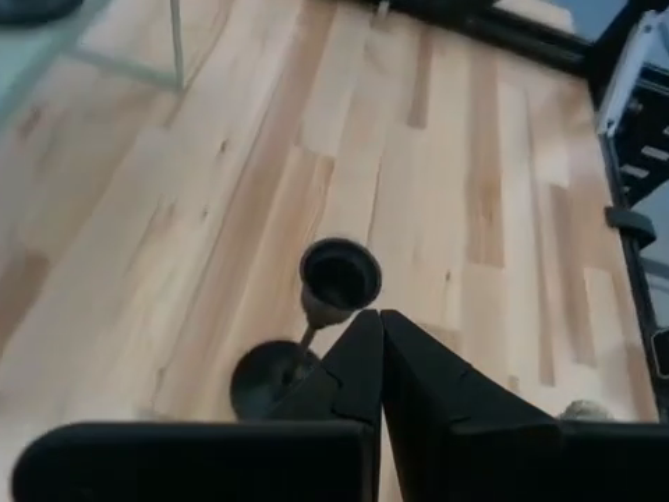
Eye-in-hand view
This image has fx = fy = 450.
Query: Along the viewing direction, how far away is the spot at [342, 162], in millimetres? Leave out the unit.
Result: 440
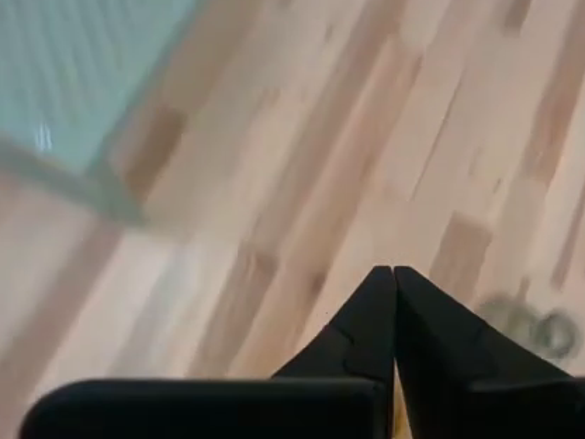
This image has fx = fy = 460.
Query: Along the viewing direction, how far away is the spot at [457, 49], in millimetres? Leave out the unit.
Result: 478
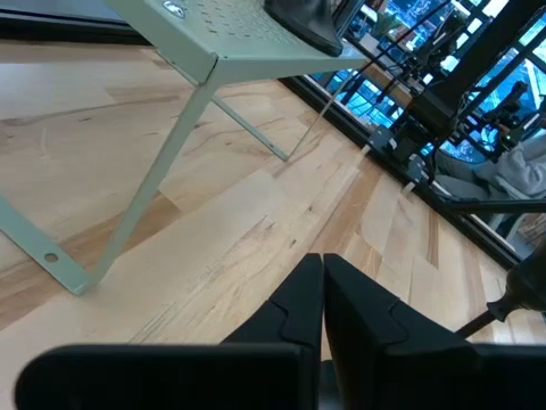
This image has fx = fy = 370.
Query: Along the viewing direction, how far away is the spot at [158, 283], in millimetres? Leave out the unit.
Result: 251
